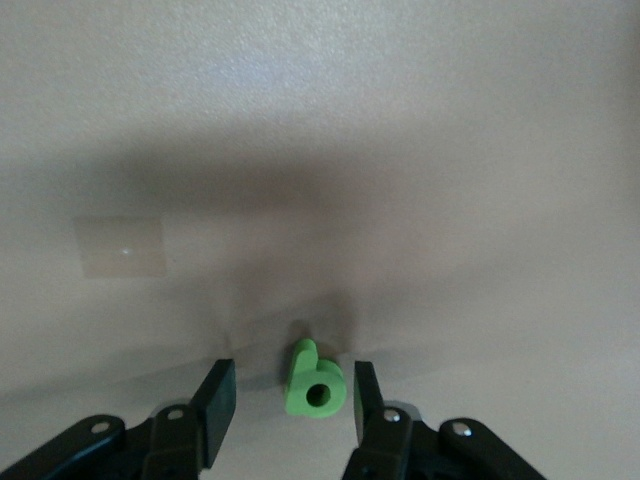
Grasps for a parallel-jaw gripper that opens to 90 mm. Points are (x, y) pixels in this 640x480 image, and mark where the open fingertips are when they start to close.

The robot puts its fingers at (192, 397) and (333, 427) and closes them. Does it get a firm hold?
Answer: No

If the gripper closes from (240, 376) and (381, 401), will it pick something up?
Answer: Yes

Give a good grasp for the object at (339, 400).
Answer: [[262, 367], [369, 383]]

